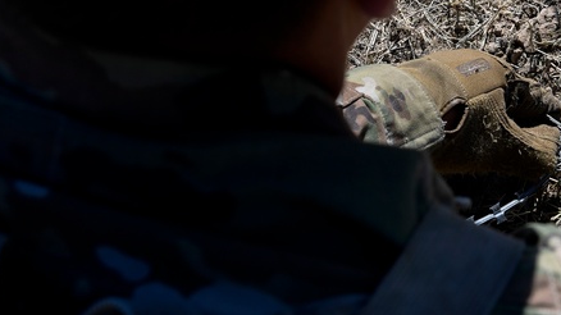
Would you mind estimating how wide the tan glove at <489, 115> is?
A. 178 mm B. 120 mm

B

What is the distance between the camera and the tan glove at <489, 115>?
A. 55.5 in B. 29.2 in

A

